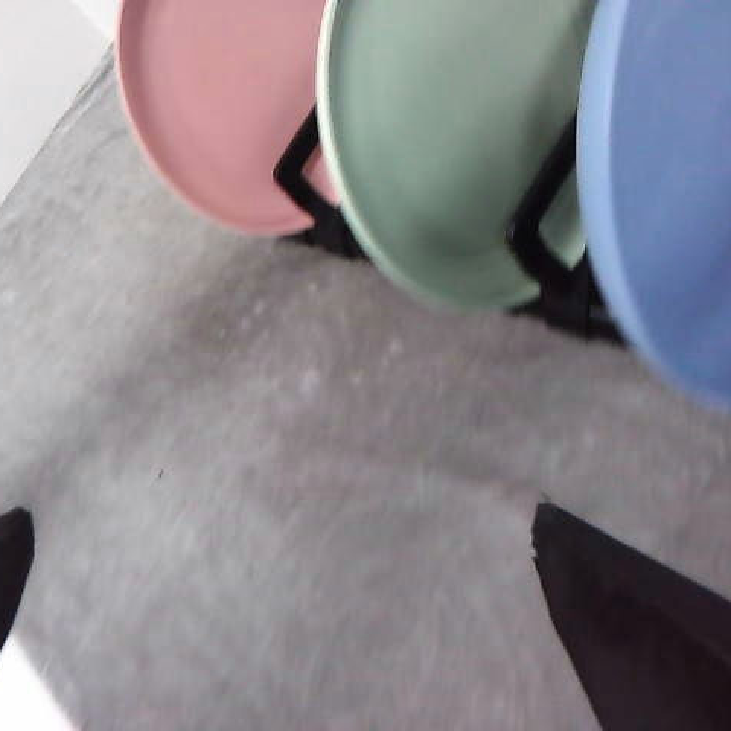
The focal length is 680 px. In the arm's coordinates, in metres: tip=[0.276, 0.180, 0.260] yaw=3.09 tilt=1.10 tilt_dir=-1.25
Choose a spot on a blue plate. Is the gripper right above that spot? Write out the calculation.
Blue plate: at (669, 102)
Going straight down, the gripper lands at: (610, 708)
Gap right in the picture ≈ 0.094 m
Gap up in the picture ≈ 0.164 m
Picture right, in the arm's axes = (cos(yaw), sin(yaw)) = (cos(3.09), sin(3.09)) = (-0.999, 0.052)
Picture up, in the arm's axes = (-sin(yaw), cos(yaw)) = (-0.052, -0.999)
Move = gap right * picture right + gap up * picture up = 0.094 * (-0.999, 0.052) + 0.164 * (-0.052, -0.999) = (-0.102, -0.159) m
Goal = tip + move = (0.276, 0.180) + (-0.102, -0.159) = (0.174, 0.021) m
Length of the move = sqrt((-0.102)^2 + (-0.159)^2) = 0.189 m
Lined up (within 0.02 m)? 0.189 >= 0.02, so no
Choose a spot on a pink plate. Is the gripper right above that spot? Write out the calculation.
Pink plate: at (215, 72)
Going straight down, the gripper lands at: (610, 708)
Gap right in the picture ≈ -0.111 m
Gap up in the picture ≈ 0.349 m
Picture right, in the arm's axes = (cos(yaw), sin(yaw)) = (cos(3.09), sin(3.09)) = (-0.999, 0.052)
Picture up, in the arm's axes = (-sin(yaw), cos(yaw)) = (-0.052, -0.999)
Move = gap right * picture right + gap up * picture up = -0.111 * (-0.999, 0.052) + 0.349 * (-0.052, -0.999) = (0.093, -0.354) m
Goal = tip + move = (0.276, 0.180) + (0.093, -0.354) = (0.369, -0.174) m
Length of the move = sqrt(0.093^2 + (-0.354)^2) = 0.366 m
Lined up (within 0.02 m)? 0.366 >= 0.02, so no
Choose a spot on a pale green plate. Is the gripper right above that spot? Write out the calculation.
Pale green plate: at (448, 98)
Going straight down, the gripper lands at: (610, 708)
Gap right in the picture ≈ 0.020 m (measured parallel to the ground, though from here the point appears left of the landing spot)
Gap up in the picture ≈ 0.235 m
Picture right, in the arm's axes = (cos(yaw), sin(yaw)) = (cos(3.09), sin(3.09)) = (-0.999, 0.052)
Picture up, in the arm's axes = (-sin(yaw), cos(yaw)) = (-0.052, -0.999)
Move = gap right * picture right + gap up * picture up = 0.020 * (-0.999, 0.052) + 0.235 * (-0.052, -0.999) = (-0.032, -0.234) m
Goal = tip + move = (0.276, 0.180) + (-0.032, -0.234) = (0.244, -0.054) m
Length of the move = sqrt((-0.032)^2 + (-0.234)^2) = 0.236 m
Lined up (within 0.02 m)? 0.236 >= 0.02, so no
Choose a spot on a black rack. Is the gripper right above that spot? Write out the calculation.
Black rack: at (570, 305)
Going straight down, the gripper lands at: (610, 708)
Gap right in the picture ≈ 0.032 m (measured parallel to the ground, though from here the point appears left of the landing spot)
Gap up in the picture ≈ 0.173 m
Picture right, in the arm's axes = (cos(yaw), sin(yaw)) = (cos(3.09), sin(3.09)) = (-0.999, 0.052)
Picture up, in the arm's axes = (-sin(yaw), cos(yaw)) = (-0.052, -0.999)
Move = gap right * picture right + gap up * picture up = 0.032 * (-0.999, 0.052) + 0.173 * (-0.052, -0.999) = (-0.041, -0.171) m
Goal = tip + move = (0.276, 0.180) + (-0.041, -0.171) = (0.235, 0.009) m
Length of the move = sqrt((-0.041)^2 + (-0.171)^2) = 0.176 m
Lined up (within 0.02 m)? 0.176 >= 0.02, so no
